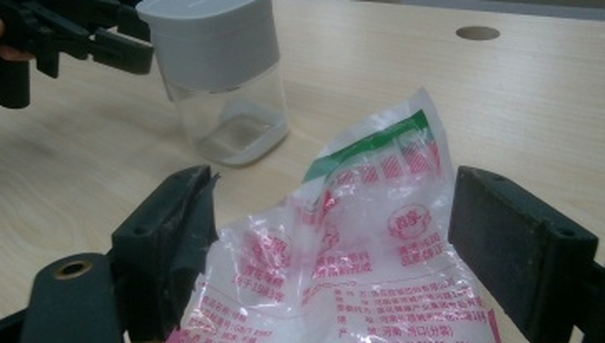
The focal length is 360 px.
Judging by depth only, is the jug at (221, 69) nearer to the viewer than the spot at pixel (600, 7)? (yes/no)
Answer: yes
